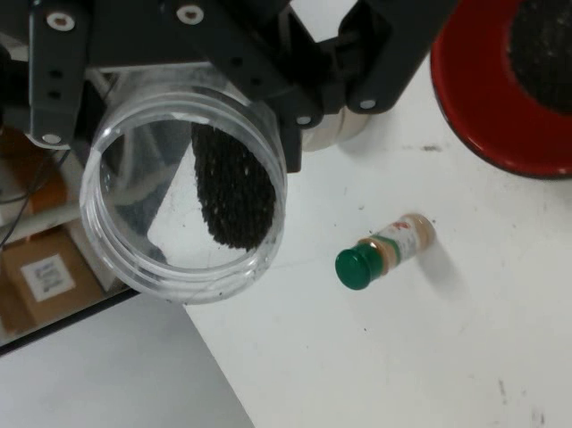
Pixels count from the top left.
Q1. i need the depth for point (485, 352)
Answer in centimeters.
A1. 50.0

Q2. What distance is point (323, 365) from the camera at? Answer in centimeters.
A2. 68.7

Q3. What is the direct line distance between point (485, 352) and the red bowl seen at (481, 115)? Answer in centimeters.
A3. 23.4

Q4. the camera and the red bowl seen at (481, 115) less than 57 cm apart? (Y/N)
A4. Y

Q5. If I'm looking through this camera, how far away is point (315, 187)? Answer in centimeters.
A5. 59.5

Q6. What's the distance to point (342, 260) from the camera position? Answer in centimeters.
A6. 45.0

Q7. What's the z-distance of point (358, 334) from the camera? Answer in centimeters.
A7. 62.0

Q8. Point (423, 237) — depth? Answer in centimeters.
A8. 48.9

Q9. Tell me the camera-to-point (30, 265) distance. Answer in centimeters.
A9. 138.5

